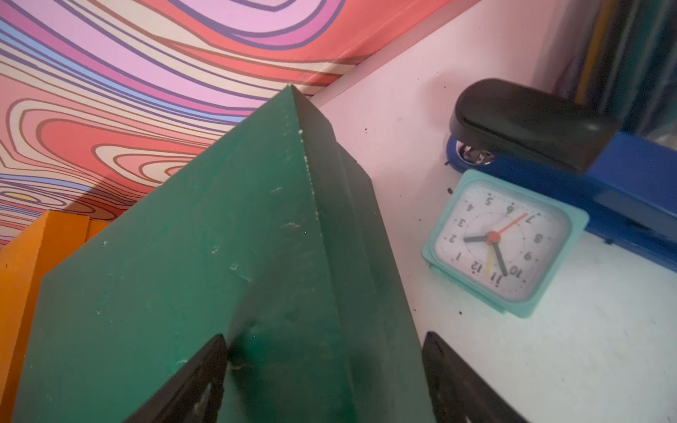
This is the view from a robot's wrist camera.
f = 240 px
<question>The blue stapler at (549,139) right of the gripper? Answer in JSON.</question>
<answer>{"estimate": true}</answer>
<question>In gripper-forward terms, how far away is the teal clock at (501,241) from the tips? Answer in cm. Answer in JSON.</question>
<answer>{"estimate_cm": 5.0}</answer>
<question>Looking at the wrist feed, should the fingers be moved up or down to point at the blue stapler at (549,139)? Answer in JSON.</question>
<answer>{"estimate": "up"}</answer>
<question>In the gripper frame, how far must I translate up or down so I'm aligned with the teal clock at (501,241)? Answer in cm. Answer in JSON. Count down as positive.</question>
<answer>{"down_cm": -1.5}</answer>
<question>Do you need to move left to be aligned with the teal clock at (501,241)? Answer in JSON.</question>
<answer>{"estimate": false}</answer>
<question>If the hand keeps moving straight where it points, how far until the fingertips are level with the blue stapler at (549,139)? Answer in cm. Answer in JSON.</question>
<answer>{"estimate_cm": 5.3}</answer>
